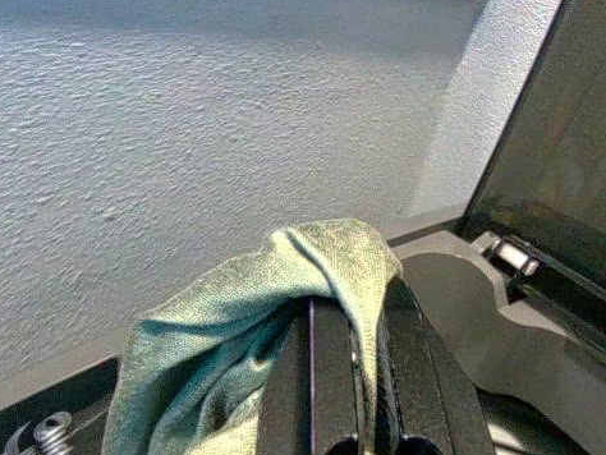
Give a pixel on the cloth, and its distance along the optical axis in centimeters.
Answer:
(233, 358), 10.6 centimeters

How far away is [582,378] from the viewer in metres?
0.347

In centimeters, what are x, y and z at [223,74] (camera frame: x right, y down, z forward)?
(-6.5, -12.5, 42.1)

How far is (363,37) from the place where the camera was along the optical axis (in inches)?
19.98

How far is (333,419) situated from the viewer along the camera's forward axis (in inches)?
2.73

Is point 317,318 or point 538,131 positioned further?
point 538,131

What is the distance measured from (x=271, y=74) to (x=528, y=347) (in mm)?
303

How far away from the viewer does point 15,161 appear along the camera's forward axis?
34.6cm

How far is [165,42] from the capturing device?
14.61 inches

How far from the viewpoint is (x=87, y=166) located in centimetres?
38.4

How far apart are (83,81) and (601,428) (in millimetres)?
416

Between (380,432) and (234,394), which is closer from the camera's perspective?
(380,432)

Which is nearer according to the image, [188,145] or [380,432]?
[380,432]

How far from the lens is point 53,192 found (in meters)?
0.376

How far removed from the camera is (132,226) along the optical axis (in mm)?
442

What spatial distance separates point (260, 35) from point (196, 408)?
371 millimetres

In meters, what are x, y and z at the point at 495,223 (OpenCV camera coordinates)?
(0.145, -0.003, 0.389)

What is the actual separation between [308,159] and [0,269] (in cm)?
30.3
